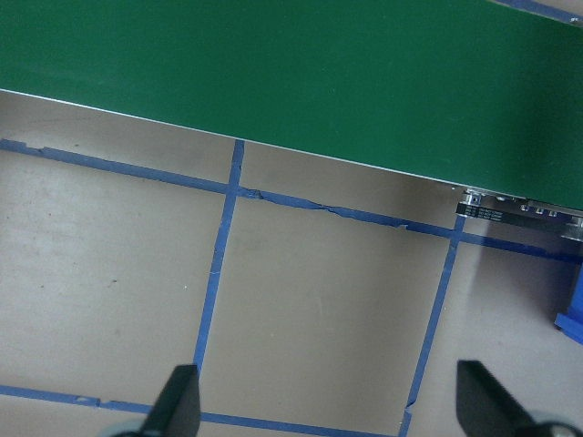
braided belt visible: no
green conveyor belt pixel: (274, 74)
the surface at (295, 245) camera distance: 42 centimeters
